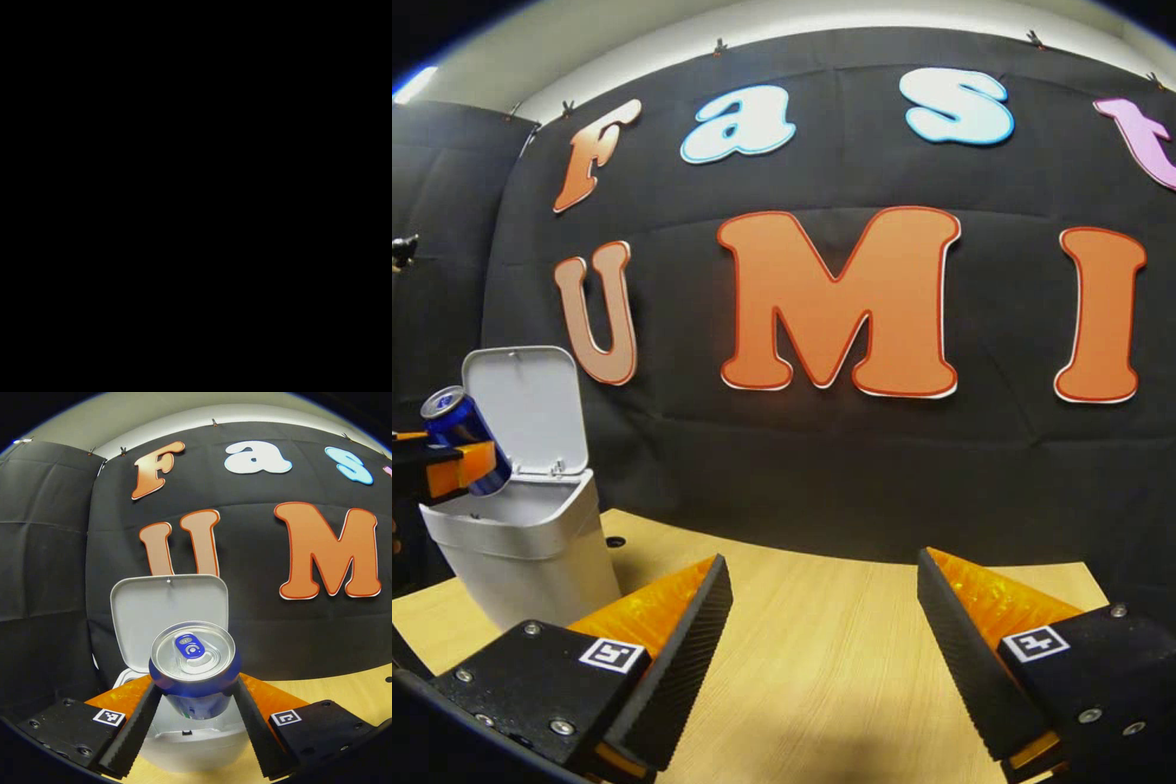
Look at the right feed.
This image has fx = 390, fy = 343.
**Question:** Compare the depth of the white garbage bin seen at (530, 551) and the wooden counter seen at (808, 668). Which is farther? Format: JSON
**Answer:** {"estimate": "wooden counter"}

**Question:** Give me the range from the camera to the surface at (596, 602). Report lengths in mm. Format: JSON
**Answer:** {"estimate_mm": 360}

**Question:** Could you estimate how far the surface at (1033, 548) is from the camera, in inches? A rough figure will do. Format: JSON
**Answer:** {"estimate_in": 20}

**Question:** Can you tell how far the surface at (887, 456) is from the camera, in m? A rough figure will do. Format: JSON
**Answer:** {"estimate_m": 0.56}

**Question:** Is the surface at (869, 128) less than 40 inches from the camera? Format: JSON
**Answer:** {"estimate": true}

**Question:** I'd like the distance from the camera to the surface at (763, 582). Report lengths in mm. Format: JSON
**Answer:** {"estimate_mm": 582}

